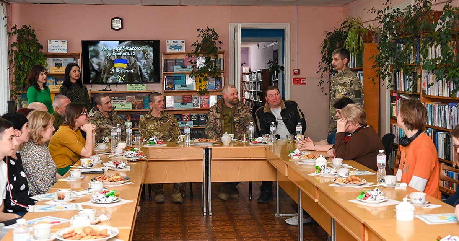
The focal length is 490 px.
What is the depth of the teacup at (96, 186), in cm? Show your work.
Endpoints: (88, 185), (103, 185)
Real span ≈ 9.1 cm
Apparent span = 103 - 88 = 15 px
Distance from the camera = focal length * real span / apparent span = 490 * 9.1 / 15 = 297.3 cm
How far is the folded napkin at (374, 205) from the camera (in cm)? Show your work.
Endpoints: (349, 201), (400, 201)
Real span ≈ 27.2 cm
Apparent span = 400 - 349 = 51 px
Distance from the camera = focal length * real span / apparent span = 490 * 27.2 / 51 = 261.3 cm
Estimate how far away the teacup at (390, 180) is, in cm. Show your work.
Endpoints: (384, 180), (396, 180)
Real span ≈ 7.7 cm
Apparent span = 396 - 384 = 12 px
Distance from the camera = focal length * real span / apparent span = 490 * 7.7 / 12 = 314.4 cm
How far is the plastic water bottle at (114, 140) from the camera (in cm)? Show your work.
Endpoints: (113, 126), (113, 151)
Real span ≈ 26.7 cm
Apparent span = 151 - 126 = 25 px
Distance from the camera = focal length * real span / apparent span = 490 * 26.7 / 25 = 523.3 cm
